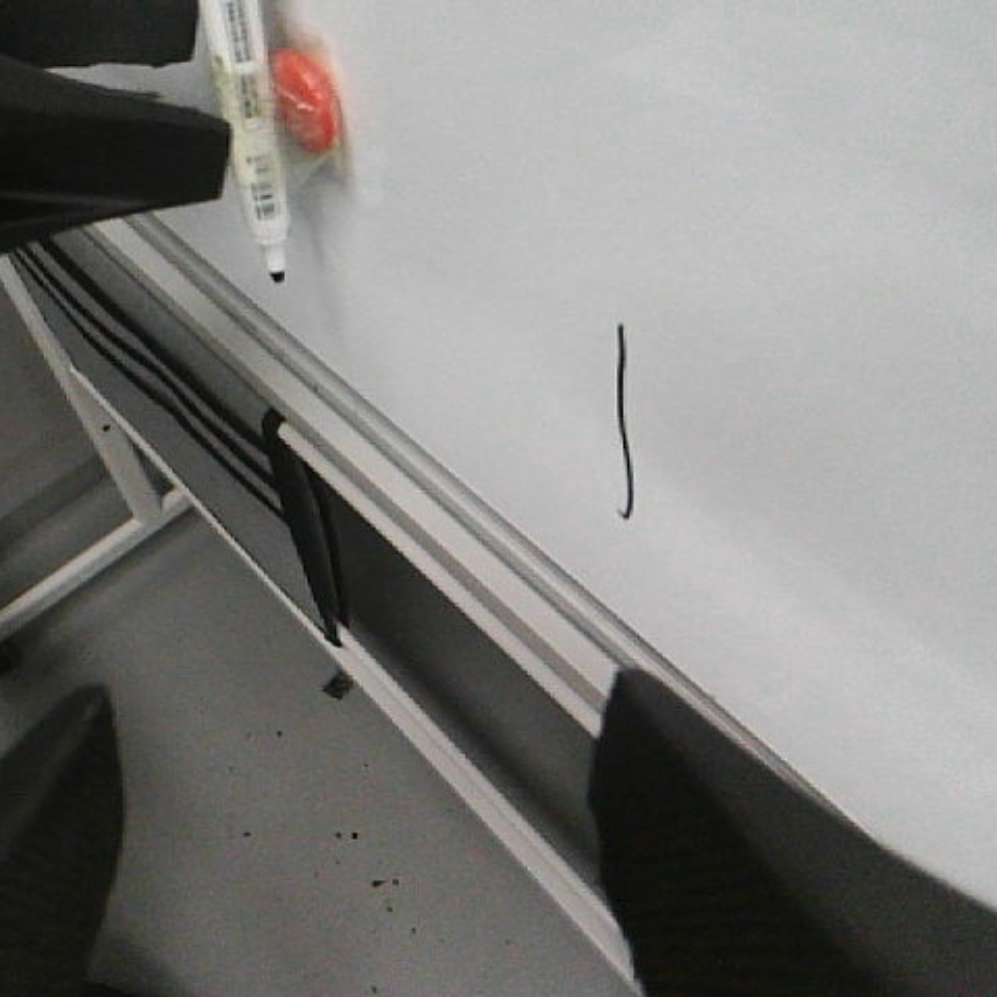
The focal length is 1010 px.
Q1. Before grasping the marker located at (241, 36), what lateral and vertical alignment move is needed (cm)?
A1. left by 3.0 cm, up by 8.4 cm

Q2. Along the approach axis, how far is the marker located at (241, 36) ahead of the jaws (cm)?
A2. roughly 18.3 cm

